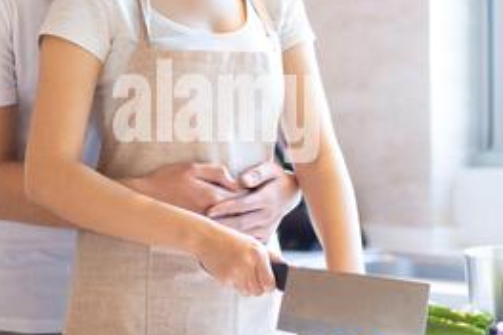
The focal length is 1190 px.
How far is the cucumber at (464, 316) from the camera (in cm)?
168.1
